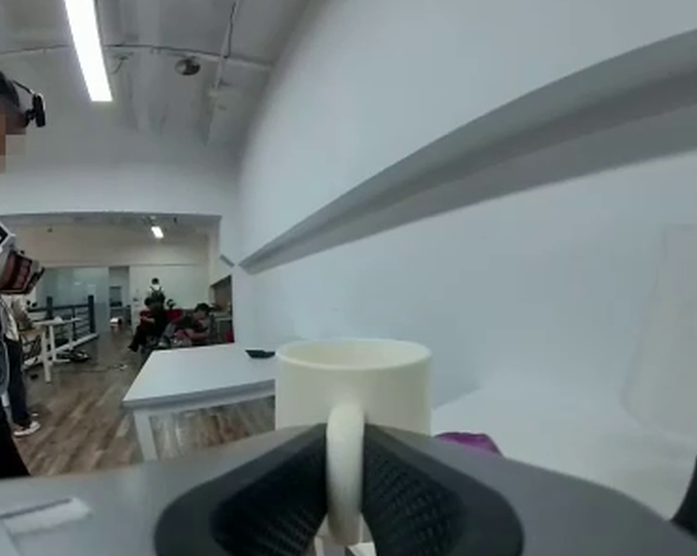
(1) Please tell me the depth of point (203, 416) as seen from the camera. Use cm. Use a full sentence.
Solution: The depth of point (203, 416) is 214.0 centimeters.
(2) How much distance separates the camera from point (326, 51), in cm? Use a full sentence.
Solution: The depth of point (326, 51) is 130.0 centimeters.
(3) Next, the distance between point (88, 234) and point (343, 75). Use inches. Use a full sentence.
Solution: The direct distance between point (88, 234) and point (343, 75) works out to 195.0 inches.
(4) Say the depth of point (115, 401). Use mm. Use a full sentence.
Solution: The camera is separated from point (115, 401) by 2260 millimeters.
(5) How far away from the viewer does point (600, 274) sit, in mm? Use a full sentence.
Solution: From the lens, point (600, 274) is about 499 millimeters away.
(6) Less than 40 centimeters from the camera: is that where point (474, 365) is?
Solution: No.
